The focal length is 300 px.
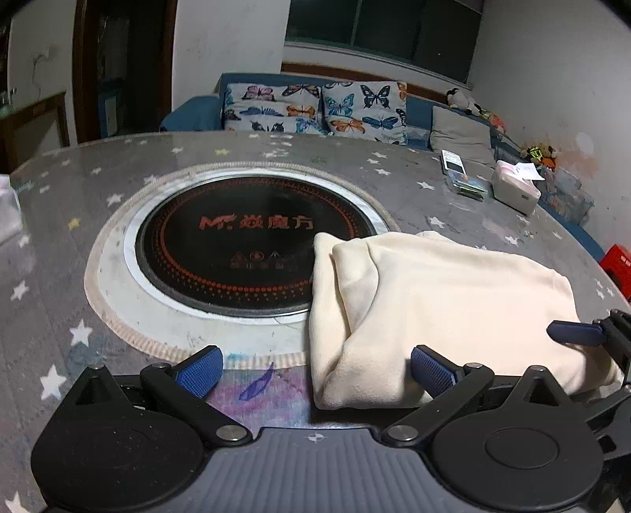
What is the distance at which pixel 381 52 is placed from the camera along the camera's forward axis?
2.17m

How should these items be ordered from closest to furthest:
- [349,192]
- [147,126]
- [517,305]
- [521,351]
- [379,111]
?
[521,351]
[517,305]
[349,192]
[379,111]
[147,126]

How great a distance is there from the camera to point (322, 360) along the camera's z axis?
0.16 metres

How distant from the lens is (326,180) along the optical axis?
1.222 ft

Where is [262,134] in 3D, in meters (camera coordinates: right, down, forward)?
(-0.104, -0.268, 0.499)

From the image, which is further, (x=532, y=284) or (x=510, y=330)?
(x=532, y=284)

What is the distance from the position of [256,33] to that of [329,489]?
221.9 cm

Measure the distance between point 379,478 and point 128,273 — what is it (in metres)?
0.23

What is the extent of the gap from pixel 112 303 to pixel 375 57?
278.0 centimetres

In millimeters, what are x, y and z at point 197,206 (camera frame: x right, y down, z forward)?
(-128, -76, 289)

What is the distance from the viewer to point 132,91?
2374 millimetres

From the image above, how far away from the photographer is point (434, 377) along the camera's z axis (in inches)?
4.41

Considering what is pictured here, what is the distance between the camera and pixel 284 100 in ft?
5.21

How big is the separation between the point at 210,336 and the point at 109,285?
10.1 centimetres

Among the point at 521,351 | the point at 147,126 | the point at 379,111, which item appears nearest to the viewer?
the point at 521,351

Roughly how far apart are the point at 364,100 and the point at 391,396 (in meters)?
2.01

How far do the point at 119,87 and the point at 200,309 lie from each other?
367.6cm

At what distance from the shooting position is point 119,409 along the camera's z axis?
0.06 m

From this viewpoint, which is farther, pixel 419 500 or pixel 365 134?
pixel 365 134

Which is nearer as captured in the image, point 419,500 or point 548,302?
point 419,500

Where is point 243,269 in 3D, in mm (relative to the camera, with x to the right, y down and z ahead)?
(-59, -6, 227)

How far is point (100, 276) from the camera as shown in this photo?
19.1cm

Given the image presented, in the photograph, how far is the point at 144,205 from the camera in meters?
0.28
